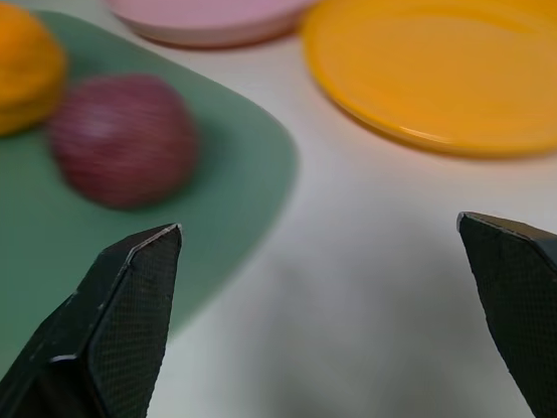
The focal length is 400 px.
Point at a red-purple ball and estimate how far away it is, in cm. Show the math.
Position in the image: (122, 134)
Edges: (61, 171), (185, 108)
Size in pixels = √((185 - 61)² + (171 - 108)²) = 139 px
Real size ≈ 5.8 cm
Depth = focal length × real size / size in pixels = 400 × 5.8 / 139 = 16.7 cm
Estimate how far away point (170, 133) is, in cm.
16.6
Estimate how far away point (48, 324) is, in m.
0.060
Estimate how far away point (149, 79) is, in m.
0.175
